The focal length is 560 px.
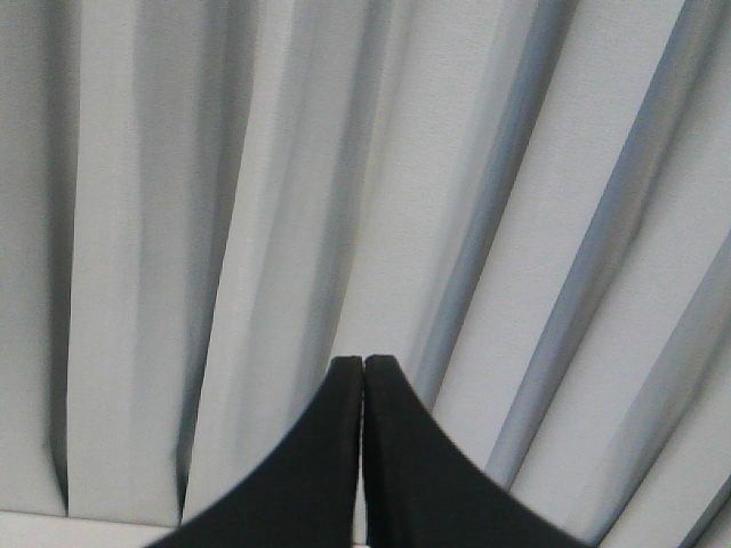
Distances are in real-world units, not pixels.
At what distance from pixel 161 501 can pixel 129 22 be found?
1.633 ft

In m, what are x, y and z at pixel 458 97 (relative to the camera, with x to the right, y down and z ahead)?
(0.071, -0.119, 0.412)

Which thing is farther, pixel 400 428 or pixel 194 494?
pixel 194 494

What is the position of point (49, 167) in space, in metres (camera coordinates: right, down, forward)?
(-0.253, -0.076, 0.460)

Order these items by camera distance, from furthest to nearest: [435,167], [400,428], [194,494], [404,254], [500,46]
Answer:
[194,494] > [404,254] > [435,167] > [500,46] > [400,428]

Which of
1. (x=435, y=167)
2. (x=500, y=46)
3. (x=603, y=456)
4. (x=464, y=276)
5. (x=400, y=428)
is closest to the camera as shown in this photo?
(x=400, y=428)

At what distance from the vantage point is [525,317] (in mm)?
499

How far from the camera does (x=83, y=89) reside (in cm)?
40.1

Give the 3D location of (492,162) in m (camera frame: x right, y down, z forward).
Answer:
(0.106, -0.079, 0.455)

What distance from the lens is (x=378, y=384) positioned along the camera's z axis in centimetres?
9.8

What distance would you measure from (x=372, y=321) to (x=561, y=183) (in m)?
0.199

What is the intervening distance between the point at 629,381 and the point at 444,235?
23.3 cm

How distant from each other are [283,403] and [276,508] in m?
0.539

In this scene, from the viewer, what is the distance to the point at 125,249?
0.456m

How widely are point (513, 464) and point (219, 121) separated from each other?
47.4cm

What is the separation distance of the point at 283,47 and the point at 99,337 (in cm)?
29.8

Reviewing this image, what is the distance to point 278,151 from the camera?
1.395 feet

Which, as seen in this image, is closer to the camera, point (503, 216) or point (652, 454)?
point (503, 216)

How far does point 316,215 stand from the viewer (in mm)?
477

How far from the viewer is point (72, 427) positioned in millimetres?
558

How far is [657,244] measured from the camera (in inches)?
18.50

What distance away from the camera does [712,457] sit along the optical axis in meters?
0.587

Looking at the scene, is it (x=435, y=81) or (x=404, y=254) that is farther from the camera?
(x=404, y=254)
